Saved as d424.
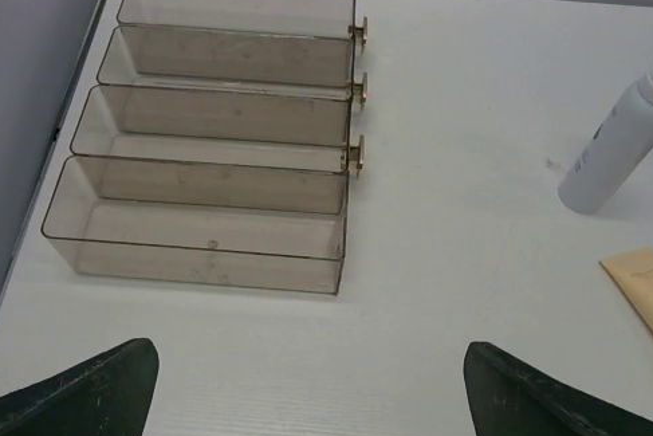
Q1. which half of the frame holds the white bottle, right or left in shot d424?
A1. right

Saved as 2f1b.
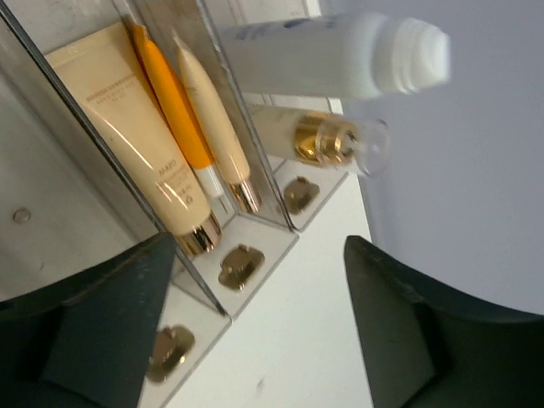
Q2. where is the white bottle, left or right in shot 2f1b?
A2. right

